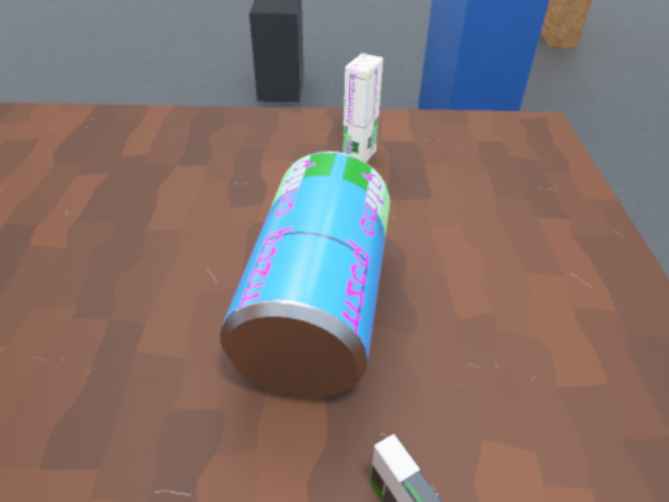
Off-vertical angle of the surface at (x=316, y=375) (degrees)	0
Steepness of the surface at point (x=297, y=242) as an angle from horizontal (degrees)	8
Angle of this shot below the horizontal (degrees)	42
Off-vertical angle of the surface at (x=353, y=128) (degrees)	0
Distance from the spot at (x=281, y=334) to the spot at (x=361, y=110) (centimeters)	20.6
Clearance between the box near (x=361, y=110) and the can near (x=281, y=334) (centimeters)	8.3
